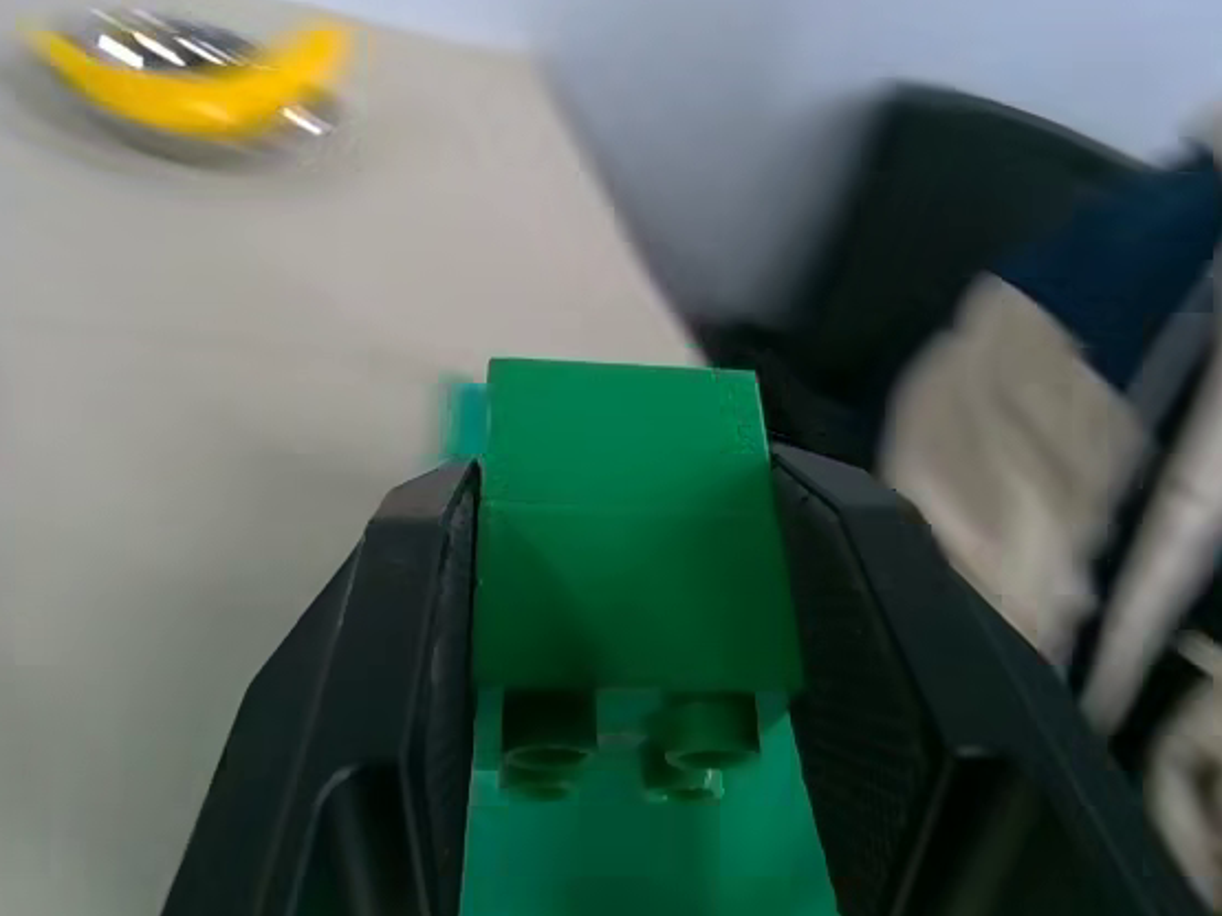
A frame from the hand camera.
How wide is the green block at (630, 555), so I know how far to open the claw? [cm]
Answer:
3.0 cm.
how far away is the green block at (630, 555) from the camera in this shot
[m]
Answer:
0.088 m.
